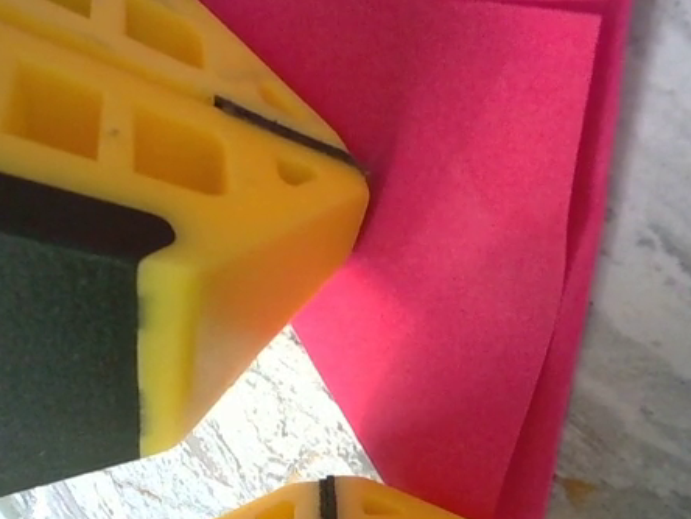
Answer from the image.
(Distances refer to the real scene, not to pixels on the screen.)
Report the point-to-point distance between the spot at (447, 225) and the spot at (361, 80). Roughly is fine. Answer: 22mm.
What distance separates the spot at (575, 351) from the camera? Roughly is fine. Answer: 73mm.
Which sits further from the lens, the spot at (91, 518) or the spot at (565, 401)? Answer: The spot at (91, 518).
Measure how far the spot at (565, 401) and the spot at (268, 253) are from each other. Roughly is fine. Answer: 42mm.
